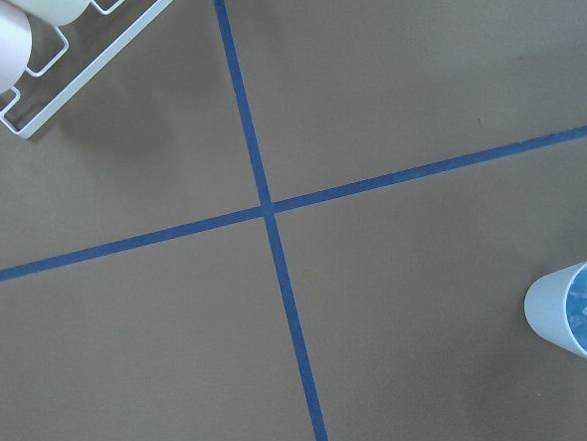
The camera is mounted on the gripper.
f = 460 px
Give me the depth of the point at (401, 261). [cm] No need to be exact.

41 cm

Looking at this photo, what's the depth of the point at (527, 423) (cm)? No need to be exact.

39 cm

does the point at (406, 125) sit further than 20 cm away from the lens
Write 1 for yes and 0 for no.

1

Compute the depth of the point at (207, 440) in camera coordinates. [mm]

389 mm

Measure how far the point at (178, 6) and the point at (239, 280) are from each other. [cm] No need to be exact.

27 cm

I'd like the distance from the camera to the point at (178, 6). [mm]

443 mm

